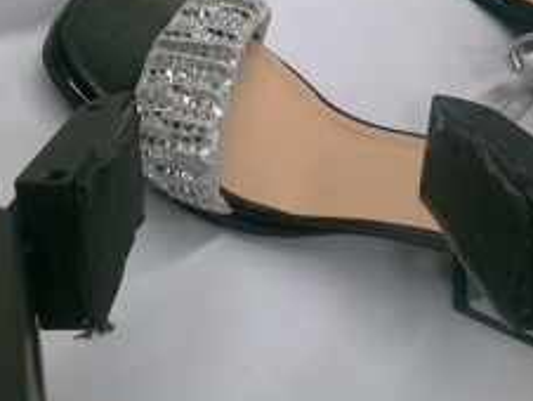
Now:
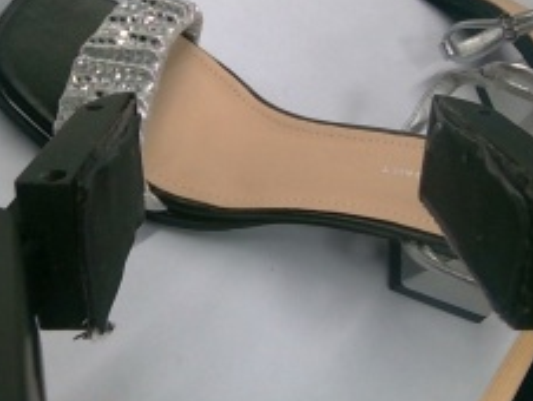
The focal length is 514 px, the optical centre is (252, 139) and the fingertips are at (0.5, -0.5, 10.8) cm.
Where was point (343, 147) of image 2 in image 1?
[410, 156]
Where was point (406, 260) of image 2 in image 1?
[470, 279]
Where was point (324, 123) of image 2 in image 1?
[393, 131]
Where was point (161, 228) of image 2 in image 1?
[224, 233]
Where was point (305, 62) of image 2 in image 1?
[367, 67]
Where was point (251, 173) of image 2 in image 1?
[321, 180]
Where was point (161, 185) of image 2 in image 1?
[230, 187]
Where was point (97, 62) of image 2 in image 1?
[173, 55]
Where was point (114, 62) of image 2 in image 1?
[190, 56]
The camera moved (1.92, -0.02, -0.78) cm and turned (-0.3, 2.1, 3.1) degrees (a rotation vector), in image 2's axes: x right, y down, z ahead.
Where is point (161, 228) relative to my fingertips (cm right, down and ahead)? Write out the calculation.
Same point in image 1: (224, 233)
Lens distortion: small
With the camera's turn undone = (224, 233) rotated by (0.3, -2.1, -3.1) degrees = (210, 232)
Disparity in x = 210 - 161 = 49 px
Pixels from centre = 210 - 252 = -42 px
Depth = (focal length · move right - pixels from centre · move ahead) / disparity = (514 · 1.92 - (-42) · (-0.78)) / 49 = (986.88 - 32.76) / 49 = 954.12 / 49 = 19.5 cm
Right of the camera = (x - centre x) · depth / focal length = (161 - 252) · 19.5 / 514 = -3.5 cm
Down from the camera = (y - centre y) · depth / focal length = (228 - 139) · 19.5 / 514 = 3.4 cm
Offset = (right, down, depth) - fingertips = (-3.5, 3.4, 19.5) - (0.5, -0.5, 10.8) = (-4.0, 3.9, 8.7) cm
Between the fingers? no
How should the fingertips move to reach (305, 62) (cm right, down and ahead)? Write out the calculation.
Same point in image 1: (367, 67)
Lens distortion: small
With the camera's turn undone = (367, 67) rotated by (0.3, -2.1, -3.1) degrees = (343, 59)
Disparity in x = 343 - 305 = 38 px
Pixels from centre = 343 - 252 = 91 px
Depth = (focal length · move right - pixels from centre · move ahead) / disparity = (514 · 1.92 - 91 · (-0.78)) / 38 = (986.88 - (-70.98)) / 38 = 1057.86 / 38 = 27.8 cm
Right of the camera = (x - centre x) · depth / focal length = (305 - 252) · 27.8 / 514 = 2.9 cm
Down from the camera = (y - centre y) · depth / focal length = (62 - 139) · 27.8 / 514 = -4.2 cm
Offset = (right, down, depth) - fingertips = (2.9, -4.2, 27.8) - (0.5, -0.5, 10.8) = (2.4, -3.7, 17.0) cm
Between the fingers? no
